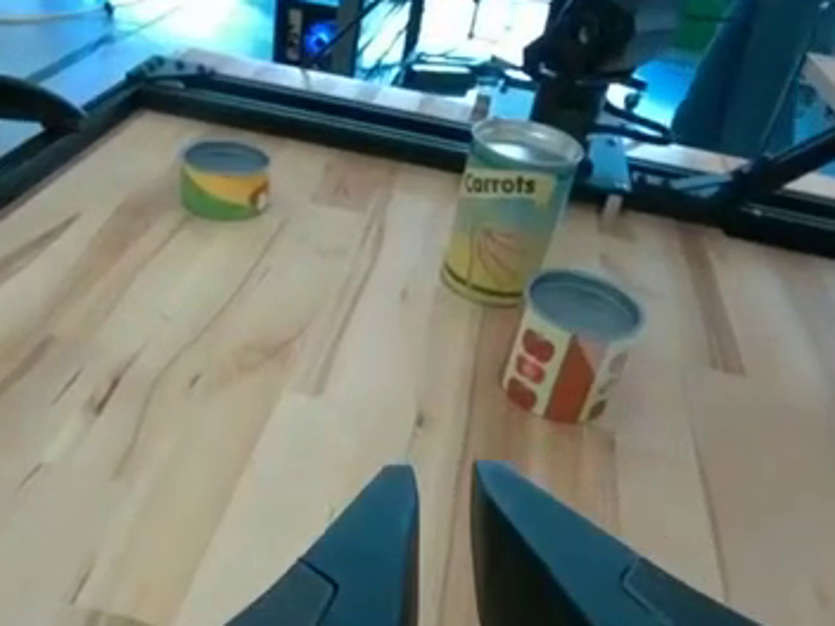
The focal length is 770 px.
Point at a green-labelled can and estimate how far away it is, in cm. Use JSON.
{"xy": [224, 186], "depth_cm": 52.1}
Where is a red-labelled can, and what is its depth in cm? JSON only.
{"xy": [582, 318], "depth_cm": 39.1}
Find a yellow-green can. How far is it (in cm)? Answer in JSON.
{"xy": [523, 152], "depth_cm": 44.5}
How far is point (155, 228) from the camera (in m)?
0.512
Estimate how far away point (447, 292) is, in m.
0.497
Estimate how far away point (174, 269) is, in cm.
47.6
